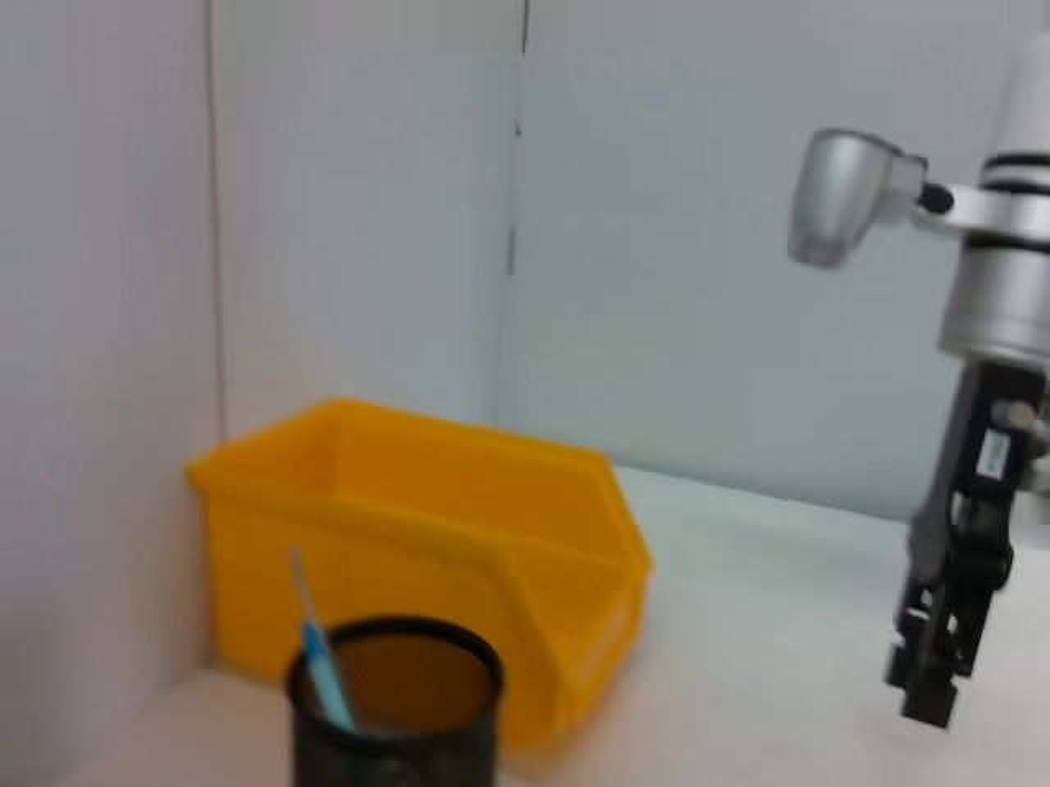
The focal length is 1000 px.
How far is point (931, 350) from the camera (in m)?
0.785
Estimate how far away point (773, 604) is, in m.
0.664
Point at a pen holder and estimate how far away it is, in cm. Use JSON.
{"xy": [420, 676], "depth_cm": 41.4}
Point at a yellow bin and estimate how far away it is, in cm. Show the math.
Position in the image: (534, 504)
Endpoints: (209, 524), (640, 618)
Size in pixels = sqrt((640 - 209)**2 + (618 - 524)**2) = 441 px
Physical size ~ 23.9 cm
Distance = focal length * physical size / size in pixels = 1000 * 23.9 / 441 = 54.2 cm
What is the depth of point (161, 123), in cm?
45.3
